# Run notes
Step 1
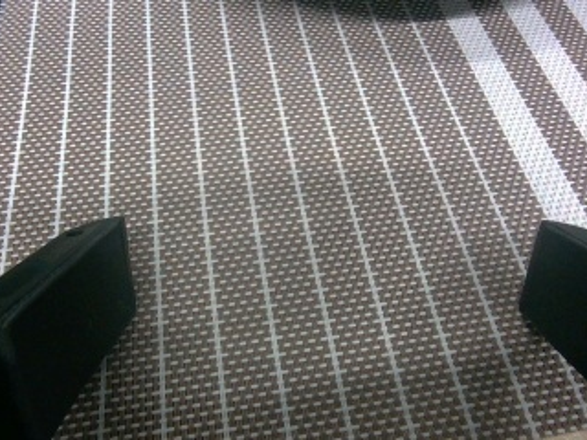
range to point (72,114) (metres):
0.116
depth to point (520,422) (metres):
0.084
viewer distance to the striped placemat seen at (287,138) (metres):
0.114
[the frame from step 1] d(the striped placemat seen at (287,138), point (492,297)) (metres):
0.068
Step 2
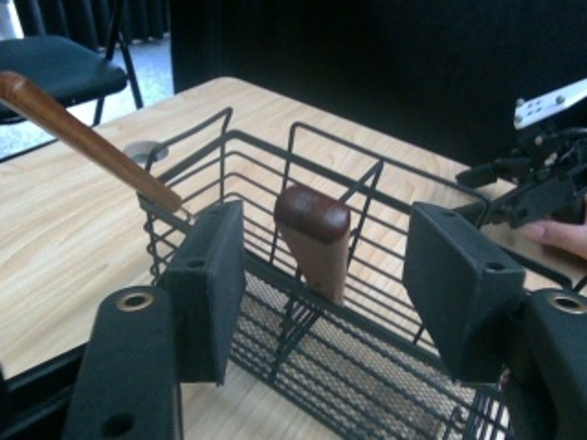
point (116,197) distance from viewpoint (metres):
0.384
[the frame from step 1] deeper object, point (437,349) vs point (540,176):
point (540,176)
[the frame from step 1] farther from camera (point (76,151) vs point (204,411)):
point (76,151)
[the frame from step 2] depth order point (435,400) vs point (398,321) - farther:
point (398,321)
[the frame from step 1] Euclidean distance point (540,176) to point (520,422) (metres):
0.064
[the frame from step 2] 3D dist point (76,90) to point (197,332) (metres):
1.037
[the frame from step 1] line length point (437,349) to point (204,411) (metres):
0.053
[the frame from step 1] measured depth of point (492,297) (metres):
0.095
